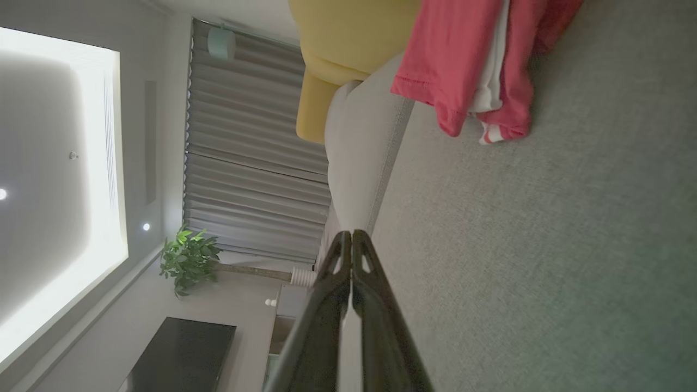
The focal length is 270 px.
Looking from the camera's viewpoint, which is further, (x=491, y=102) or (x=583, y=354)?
(x=491, y=102)

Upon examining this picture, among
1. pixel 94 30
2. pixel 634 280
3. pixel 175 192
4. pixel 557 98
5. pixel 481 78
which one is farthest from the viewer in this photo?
pixel 175 192

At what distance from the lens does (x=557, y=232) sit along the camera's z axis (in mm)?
131

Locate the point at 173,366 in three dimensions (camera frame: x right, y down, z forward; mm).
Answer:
(-1503, 1278, 2239)

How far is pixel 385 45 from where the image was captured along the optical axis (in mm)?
754

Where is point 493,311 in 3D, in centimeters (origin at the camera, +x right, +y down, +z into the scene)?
(8.6, 5.6, 15.8)

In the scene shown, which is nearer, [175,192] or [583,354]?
[583,354]

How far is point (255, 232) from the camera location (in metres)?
4.096

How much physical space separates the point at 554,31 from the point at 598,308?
0.149 m

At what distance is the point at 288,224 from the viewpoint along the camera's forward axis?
13.410 feet

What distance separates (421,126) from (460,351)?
0.795ft

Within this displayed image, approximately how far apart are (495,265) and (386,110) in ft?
1.655

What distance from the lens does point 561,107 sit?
0.460 feet

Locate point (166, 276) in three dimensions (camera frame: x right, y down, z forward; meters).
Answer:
(-2.186, 0.706, 3.173)

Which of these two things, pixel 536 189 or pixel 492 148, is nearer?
pixel 536 189

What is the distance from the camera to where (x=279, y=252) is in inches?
167.84

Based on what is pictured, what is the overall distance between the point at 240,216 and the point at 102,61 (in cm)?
227.4

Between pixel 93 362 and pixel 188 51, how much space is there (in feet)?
10.742

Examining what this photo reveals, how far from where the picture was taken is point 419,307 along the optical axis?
231 mm

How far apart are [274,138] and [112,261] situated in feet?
7.717

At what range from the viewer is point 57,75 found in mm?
1923

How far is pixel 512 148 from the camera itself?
0.167m

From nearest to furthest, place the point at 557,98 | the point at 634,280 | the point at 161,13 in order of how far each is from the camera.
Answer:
the point at 634,280, the point at 557,98, the point at 161,13
